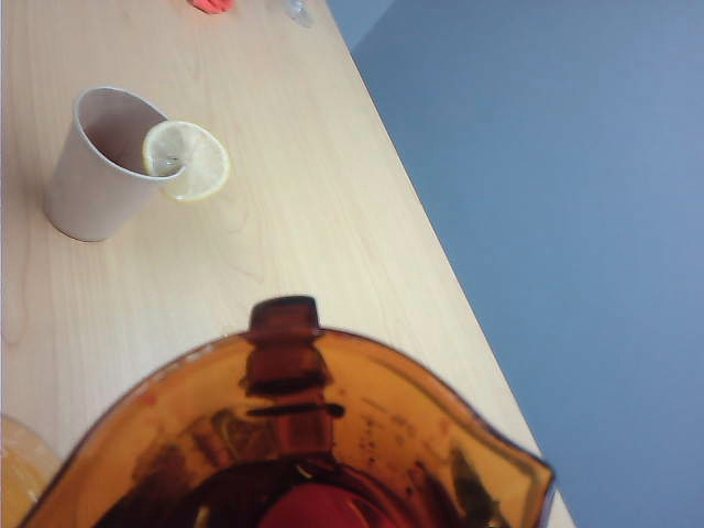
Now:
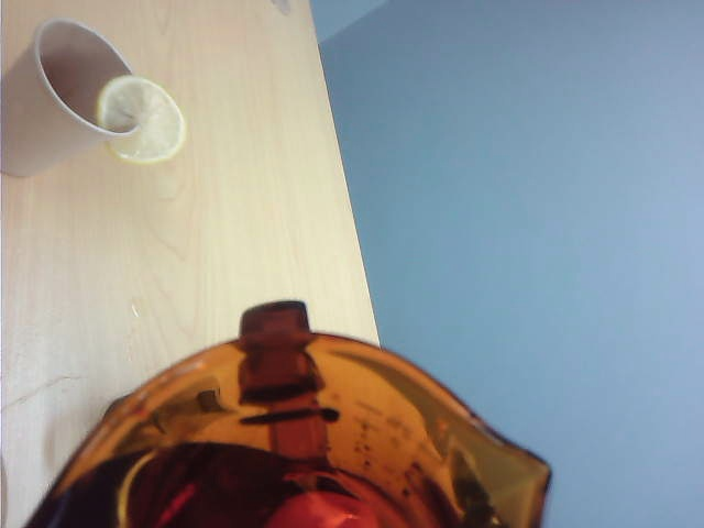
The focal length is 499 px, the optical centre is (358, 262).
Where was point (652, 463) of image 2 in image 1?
out of view
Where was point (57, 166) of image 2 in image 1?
[129, 224]
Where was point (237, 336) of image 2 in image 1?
hidden
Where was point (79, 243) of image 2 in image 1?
[164, 288]
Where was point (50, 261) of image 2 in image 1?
[141, 310]
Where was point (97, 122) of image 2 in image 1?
[146, 172]
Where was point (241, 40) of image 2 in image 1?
[271, 64]
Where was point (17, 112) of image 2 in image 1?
[77, 182]
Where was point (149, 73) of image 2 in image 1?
[189, 117]
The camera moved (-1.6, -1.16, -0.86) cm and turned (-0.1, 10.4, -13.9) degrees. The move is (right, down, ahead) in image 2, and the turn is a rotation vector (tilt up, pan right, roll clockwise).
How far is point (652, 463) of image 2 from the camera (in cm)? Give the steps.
In image 1: out of view, so can't triangulate
Depth ≈ 122.4 cm
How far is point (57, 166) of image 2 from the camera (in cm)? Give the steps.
In image 1: (129, 224)
Lens distortion: small
Without the rotation = (129, 224) rotated by (0.1, -10.4, 13.9) degrees = (27, 148)
Disparity in x = 27 - 57 = -30 px
Pixels from centre = 27 - 358 = -331 px
Depth = (focal length · move right - pixels from centre · move ahead) / disparity = (499 · (-1.6) - (-331) · (-0.86)) / (-30) = (-798.4 - 284.66) / (-30) = -1083.06 / (-30) = 36.1 cm
